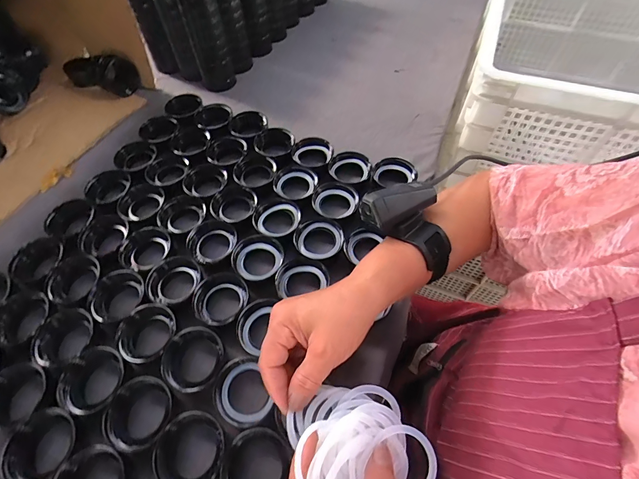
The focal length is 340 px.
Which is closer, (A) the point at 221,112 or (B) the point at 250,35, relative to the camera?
(A) the point at 221,112

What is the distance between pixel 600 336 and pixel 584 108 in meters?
0.419

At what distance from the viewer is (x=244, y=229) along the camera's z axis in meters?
0.491

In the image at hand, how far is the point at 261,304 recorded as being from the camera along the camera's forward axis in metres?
0.410

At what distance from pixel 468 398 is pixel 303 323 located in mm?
164

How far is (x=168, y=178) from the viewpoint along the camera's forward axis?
55.6 cm

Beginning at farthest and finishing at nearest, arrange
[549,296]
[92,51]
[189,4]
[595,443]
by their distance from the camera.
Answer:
[92,51]
[189,4]
[549,296]
[595,443]

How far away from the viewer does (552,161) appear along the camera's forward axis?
0.595 m

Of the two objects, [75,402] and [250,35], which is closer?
[75,402]

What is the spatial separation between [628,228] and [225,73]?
70.1cm

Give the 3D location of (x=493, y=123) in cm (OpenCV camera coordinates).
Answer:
(29.5, -19.7, 57.2)

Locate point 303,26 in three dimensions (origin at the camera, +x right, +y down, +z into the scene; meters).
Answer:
(-0.040, -0.526, 0.829)

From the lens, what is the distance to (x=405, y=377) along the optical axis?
47.5cm

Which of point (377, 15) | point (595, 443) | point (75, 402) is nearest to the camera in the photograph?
point (595, 443)

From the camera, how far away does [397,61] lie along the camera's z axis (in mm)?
702

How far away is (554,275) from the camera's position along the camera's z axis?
27.2 cm

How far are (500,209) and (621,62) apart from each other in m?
0.829

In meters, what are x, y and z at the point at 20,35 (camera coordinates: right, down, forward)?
(-0.604, -0.413, 0.678)

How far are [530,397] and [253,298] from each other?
0.316 meters

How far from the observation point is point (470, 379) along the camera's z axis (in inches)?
12.01

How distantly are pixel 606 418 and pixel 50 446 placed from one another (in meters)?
0.485

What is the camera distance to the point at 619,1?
702 millimetres

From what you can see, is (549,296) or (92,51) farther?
(92,51)
